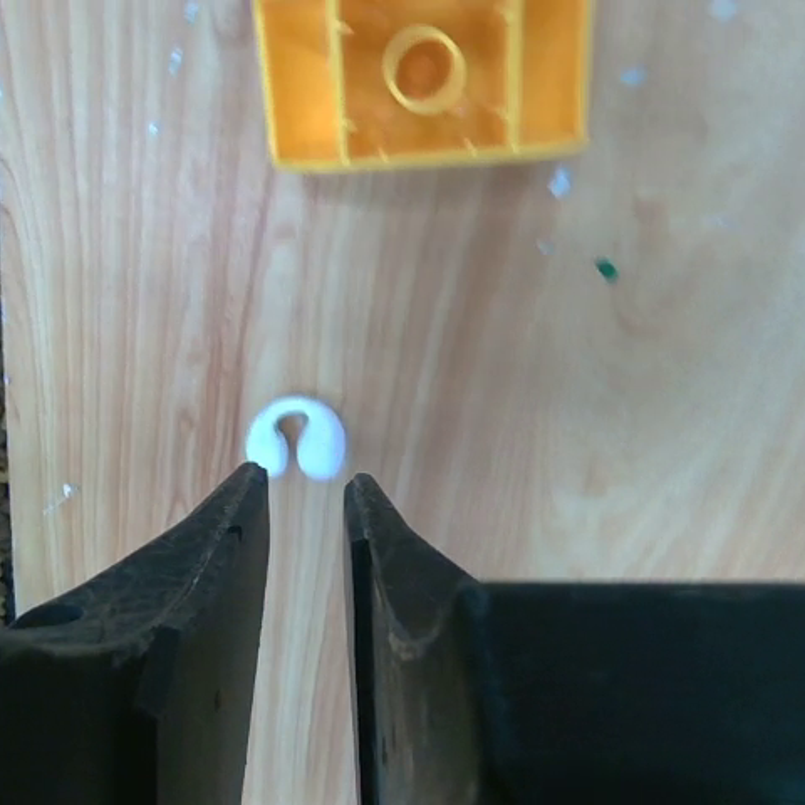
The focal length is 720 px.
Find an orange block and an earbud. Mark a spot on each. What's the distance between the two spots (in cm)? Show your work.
Orange block: pixel (410, 83), depth ≈ 12.7 cm
Earbud: pixel (321, 448), depth ≈ 20.3 cm
Offset across the image ≈ 7.2 cm
Depth offset = 20.3 - 12.7 = 7.6 cm
Total distance = √(offset across the image² + depth offset²) = √(7.2² + 7.6²) = 10.5 cm
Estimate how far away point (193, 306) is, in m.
0.19
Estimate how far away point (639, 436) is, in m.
0.20
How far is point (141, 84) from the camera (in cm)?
16.8
